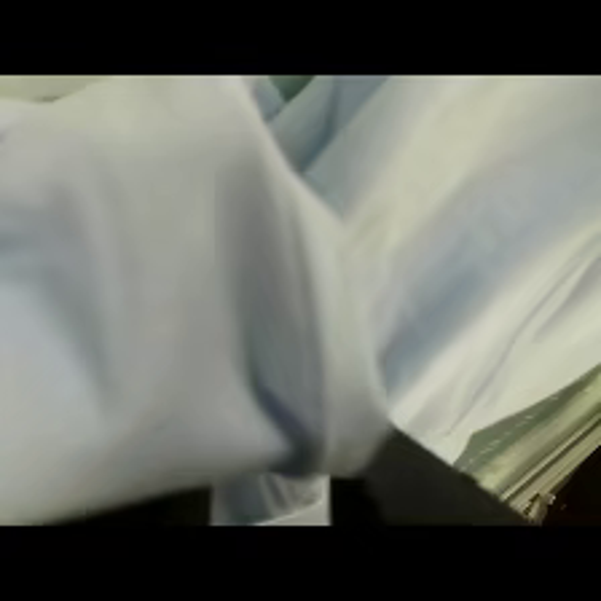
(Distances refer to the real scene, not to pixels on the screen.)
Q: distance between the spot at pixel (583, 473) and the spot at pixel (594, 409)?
Somewhere around 54 mm.
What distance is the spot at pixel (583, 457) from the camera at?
Looks like 482 mm.
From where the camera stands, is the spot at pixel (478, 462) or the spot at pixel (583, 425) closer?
Going with the spot at pixel (478, 462).
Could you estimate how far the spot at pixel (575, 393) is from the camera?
Roughly 443 mm.
